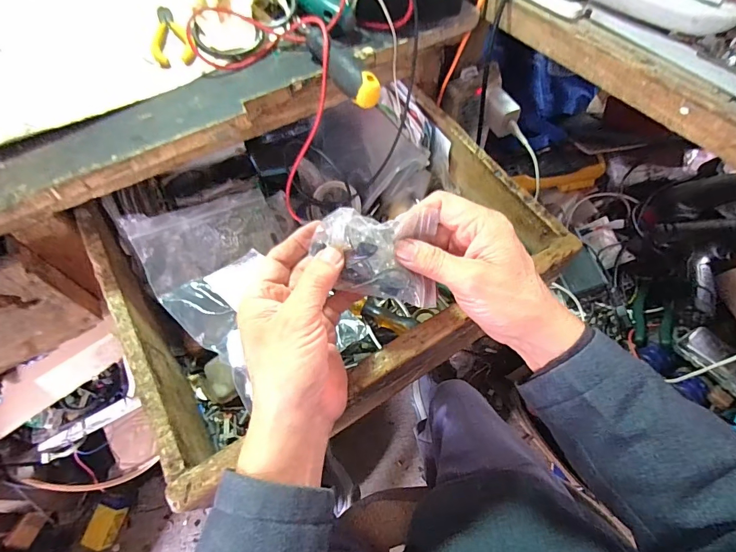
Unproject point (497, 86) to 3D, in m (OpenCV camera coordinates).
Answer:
(0.172, -0.251, 0.524)

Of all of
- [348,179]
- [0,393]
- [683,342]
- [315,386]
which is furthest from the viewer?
[0,393]

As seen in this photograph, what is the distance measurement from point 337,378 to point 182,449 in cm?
13.3

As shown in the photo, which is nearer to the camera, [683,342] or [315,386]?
[315,386]

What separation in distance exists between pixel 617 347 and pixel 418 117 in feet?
1.051

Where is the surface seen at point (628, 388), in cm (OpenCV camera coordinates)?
(17.5, 7.5, 26.6)

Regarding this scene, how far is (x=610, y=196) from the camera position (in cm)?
70.8

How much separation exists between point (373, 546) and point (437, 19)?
1.906ft

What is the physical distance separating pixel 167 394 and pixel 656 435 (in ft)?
1.189

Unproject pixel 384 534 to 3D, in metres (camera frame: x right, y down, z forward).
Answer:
(0.020, 0.313, 0.480)

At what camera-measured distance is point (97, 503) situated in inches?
34.14

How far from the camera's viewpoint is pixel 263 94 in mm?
346

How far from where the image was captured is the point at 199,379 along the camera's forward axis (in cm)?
39.6

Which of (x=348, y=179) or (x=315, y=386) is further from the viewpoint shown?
(x=348, y=179)

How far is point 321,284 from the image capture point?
264 millimetres

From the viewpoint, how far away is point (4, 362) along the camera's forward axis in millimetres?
425

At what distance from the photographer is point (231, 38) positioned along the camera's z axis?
375 millimetres

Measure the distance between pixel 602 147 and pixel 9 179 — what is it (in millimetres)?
816

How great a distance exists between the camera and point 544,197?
0.754m

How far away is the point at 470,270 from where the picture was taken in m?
0.276

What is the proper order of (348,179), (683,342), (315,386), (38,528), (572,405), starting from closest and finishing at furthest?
(315,386), (572,405), (348,179), (683,342), (38,528)

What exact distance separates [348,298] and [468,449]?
298 mm

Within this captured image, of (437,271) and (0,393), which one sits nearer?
(437,271)
